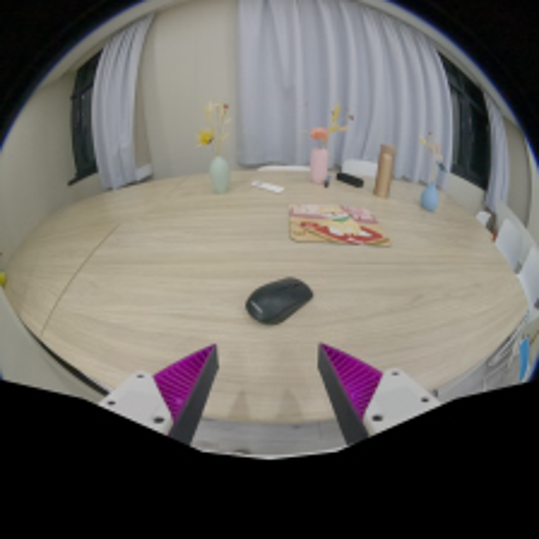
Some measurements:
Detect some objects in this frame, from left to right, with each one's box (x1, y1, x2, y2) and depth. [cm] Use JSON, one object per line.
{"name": "yellow flower", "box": [197, 130, 214, 144], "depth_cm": 55.4}
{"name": "light green vase", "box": [209, 156, 231, 192], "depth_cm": 63.7}
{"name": "black computer mouse", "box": [245, 277, 313, 325], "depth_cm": 30.1}
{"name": "colorful mouse pad", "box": [289, 205, 390, 245], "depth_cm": 51.8}
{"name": "pink vase", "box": [310, 147, 327, 185], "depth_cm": 70.7}
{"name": "pink flower", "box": [310, 128, 327, 142], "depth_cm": 61.7}
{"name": "white chair", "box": [342, 159, 378, 178], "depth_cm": 123.9}
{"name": "brown cylindrical bottle", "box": [373, 144, 395, 197], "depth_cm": 64.3}
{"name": "blue vase", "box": [421, 183, 438, 212], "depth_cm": 60.8}

